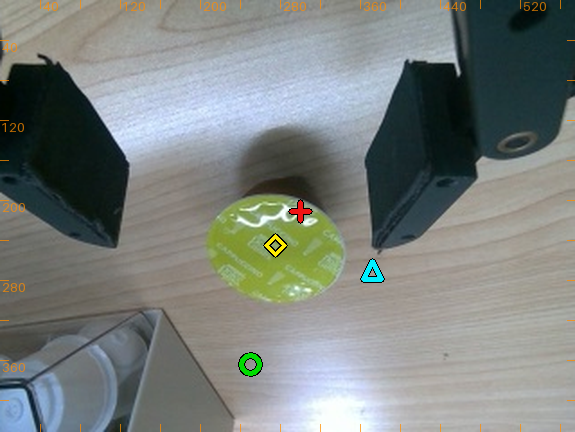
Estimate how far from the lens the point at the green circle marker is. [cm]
25.1 cm

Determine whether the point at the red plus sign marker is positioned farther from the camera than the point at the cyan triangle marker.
no

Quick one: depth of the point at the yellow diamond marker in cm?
14.7 cm

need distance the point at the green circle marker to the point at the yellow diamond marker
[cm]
13.5 cm

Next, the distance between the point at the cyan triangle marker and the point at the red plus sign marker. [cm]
7.7 cm

